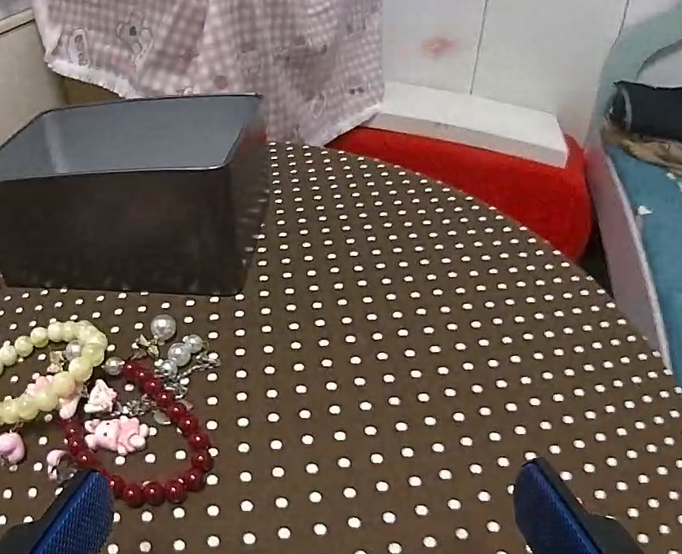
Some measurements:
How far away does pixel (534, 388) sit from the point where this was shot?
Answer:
The camera is 206 mm from pixel (534, 388).
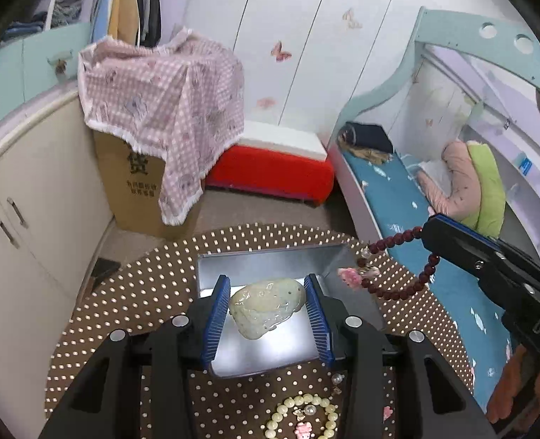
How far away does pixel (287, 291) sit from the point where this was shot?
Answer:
The camera is 122 mm from pixel (287, 291).
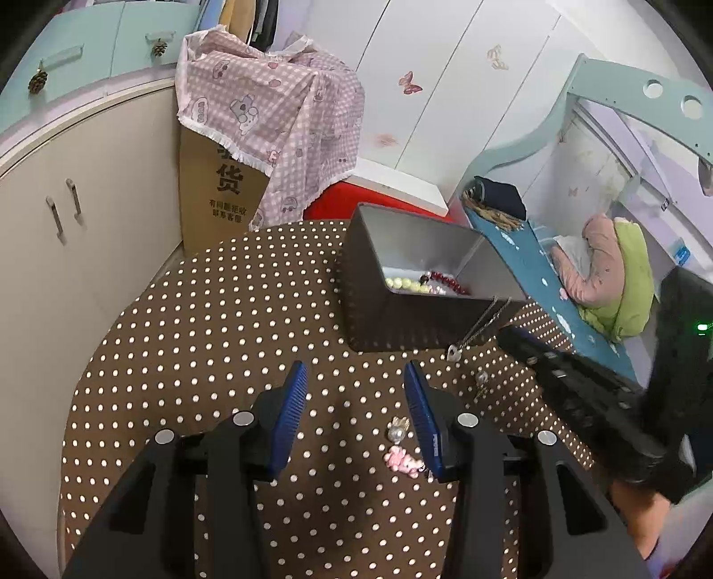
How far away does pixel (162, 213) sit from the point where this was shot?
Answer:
The camera is 776 mm from pixel (162, 213).
